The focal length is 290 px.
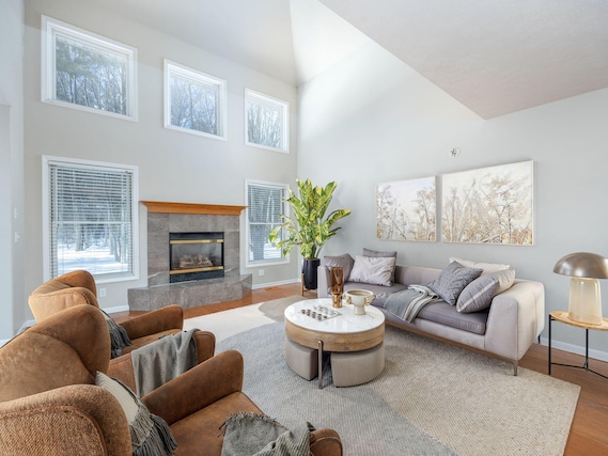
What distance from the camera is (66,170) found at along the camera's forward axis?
386cm

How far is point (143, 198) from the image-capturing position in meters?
4.46

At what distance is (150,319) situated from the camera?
223cm

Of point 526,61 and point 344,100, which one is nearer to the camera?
point 526,61

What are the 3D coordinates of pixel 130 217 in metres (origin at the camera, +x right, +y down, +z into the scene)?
(-2.76, -0.17, 4.38)

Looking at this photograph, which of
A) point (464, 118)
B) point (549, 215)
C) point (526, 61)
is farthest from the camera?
point (464, 118)

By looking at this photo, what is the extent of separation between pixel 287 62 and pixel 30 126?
457cm

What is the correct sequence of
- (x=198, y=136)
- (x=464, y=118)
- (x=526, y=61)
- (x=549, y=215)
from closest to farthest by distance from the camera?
1. (x=526, y=61)
2. (x=549, y=215)
3. (x=464, y=118)
4. (x=198, y=136)

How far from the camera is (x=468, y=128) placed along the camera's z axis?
12.8ft

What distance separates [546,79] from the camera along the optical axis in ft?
8.82

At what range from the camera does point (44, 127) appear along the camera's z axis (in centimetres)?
365

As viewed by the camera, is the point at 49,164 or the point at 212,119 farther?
the point at 212,119

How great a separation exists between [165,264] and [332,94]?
4.53 meters

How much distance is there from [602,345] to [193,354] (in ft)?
12.6

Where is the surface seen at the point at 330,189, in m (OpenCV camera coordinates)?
(0.48, -0.72, 5.38)

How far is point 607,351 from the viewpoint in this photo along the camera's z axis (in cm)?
294

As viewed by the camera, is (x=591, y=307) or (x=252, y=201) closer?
(x=591, y=307)

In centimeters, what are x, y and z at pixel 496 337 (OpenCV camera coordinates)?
(168, 97, 262)

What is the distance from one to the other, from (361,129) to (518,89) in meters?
2.61

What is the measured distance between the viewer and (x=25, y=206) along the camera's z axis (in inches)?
138

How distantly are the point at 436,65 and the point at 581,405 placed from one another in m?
2.82

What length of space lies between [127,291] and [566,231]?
567cm

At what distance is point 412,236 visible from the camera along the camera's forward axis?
14.7ft
